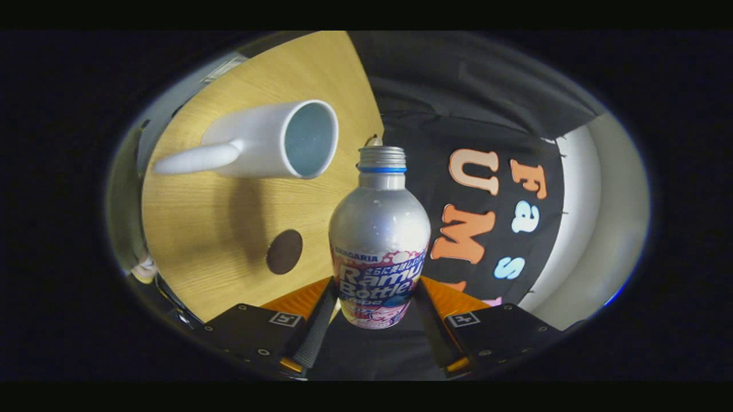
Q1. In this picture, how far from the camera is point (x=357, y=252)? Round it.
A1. about 0.10 metres

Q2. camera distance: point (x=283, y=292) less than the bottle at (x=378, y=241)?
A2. no

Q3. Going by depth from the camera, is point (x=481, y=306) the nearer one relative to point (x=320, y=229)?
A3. yes

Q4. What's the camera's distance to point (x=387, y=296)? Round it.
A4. about 0.11 metres

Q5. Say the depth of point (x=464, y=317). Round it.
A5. about 0.07 metres

